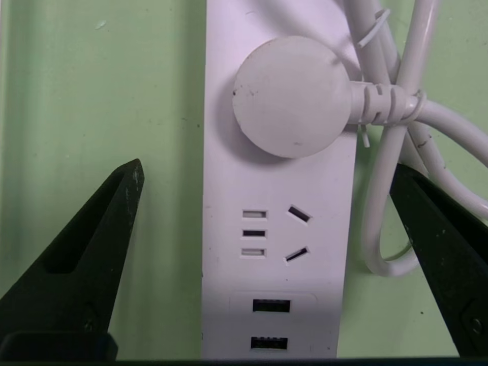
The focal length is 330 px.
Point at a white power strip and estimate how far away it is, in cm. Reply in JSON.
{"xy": [275, 199], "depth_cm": 10.1}
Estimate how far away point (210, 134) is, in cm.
9.7
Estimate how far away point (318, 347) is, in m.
0.109
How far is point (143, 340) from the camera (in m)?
0.145
